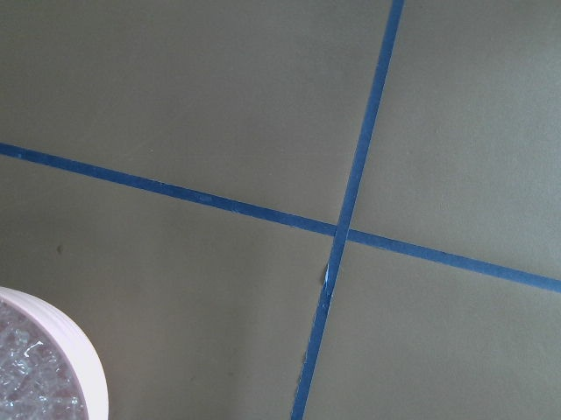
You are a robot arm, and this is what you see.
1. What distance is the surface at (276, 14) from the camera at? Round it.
The depth of the surface at (276, 14) is 36 centimeters.
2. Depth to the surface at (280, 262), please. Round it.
Along the camera's viewing axis, the surface at (280, 262) is 35 centimeters out.
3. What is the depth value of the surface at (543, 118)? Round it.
The depth at the surface at (543, 118) is 35 centimeters.
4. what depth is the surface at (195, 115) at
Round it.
The distance between the lens and the surface at (195, 115) is 36 centimeters.
